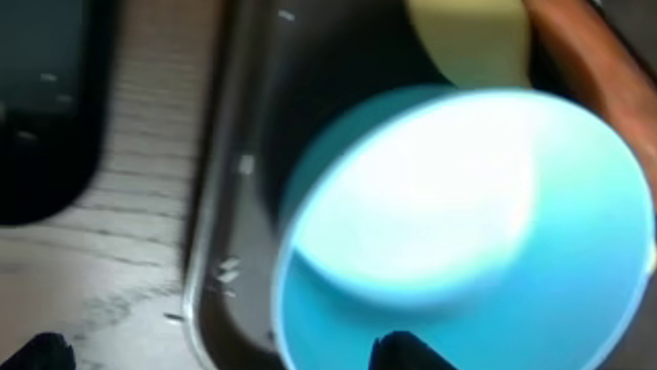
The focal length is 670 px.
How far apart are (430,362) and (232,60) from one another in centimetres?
14.4

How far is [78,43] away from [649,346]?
0.875 ft

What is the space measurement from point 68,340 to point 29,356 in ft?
0.552

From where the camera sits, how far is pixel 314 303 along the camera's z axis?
0.239 metres

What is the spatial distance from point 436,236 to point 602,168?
62mm

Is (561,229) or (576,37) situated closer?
(576,37)

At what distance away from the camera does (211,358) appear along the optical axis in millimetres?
237

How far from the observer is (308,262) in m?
0.243

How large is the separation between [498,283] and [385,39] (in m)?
0.103

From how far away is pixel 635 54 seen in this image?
25.1 cm

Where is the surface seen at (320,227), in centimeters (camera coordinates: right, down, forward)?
(-0.4, 1.5, 24.2)

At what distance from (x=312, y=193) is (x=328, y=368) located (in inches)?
2.76

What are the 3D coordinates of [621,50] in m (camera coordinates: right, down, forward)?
(0.093, -0.044, 0.230)

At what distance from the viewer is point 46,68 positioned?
0.191 metres

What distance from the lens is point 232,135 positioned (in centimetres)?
21.8

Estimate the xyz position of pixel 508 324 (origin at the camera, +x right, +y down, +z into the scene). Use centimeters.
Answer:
(6.2, 4.9, 25.5)

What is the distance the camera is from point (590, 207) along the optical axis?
235 millimetres

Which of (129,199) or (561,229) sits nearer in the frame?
(129,199)

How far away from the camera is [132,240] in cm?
22.6

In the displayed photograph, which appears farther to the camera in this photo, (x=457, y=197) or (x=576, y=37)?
(x=457, y=197)

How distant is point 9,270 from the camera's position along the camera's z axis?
217mm
